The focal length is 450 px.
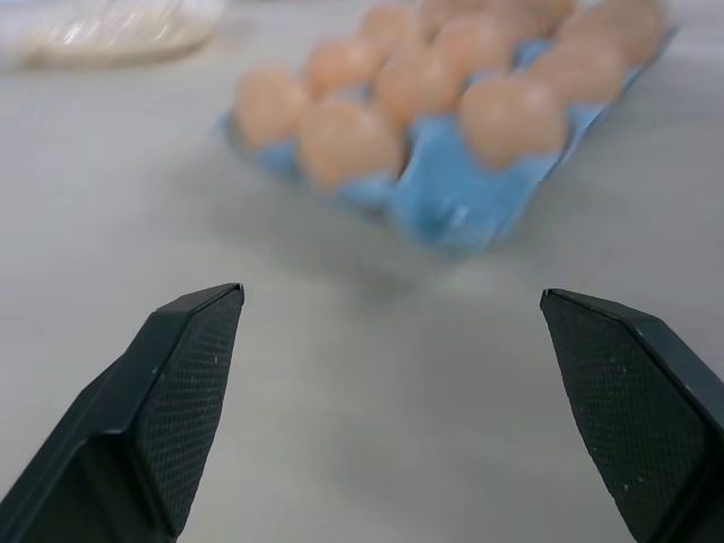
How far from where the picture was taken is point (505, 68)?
22.1 centimetres

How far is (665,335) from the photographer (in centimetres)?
7.0

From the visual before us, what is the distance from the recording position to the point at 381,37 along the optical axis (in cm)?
24.2

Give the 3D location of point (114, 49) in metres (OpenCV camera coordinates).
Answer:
(-0.213, -0.194, 0.380)

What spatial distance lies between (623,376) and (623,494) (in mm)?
19

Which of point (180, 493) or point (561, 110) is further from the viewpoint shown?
point (561, 110)

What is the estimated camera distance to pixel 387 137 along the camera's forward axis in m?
0.170

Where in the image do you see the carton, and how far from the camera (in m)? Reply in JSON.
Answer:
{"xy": [453, 197], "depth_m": 0.166}

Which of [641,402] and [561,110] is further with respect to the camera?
[561,110]

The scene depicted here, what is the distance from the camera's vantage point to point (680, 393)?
6.1 cm

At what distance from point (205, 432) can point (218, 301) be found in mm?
24

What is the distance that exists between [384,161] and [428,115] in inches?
1.53

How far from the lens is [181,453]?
0.068 m

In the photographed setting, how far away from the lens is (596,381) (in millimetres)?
79

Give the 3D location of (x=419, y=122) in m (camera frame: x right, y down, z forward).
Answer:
(0.024, -0.063, 0.187)

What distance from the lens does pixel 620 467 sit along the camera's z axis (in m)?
0.072

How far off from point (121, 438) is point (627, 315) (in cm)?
8.0

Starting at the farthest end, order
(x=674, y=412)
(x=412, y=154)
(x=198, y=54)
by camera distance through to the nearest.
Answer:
(x=198, y=54) → (x=412, y=154) → (x=674, y=412)
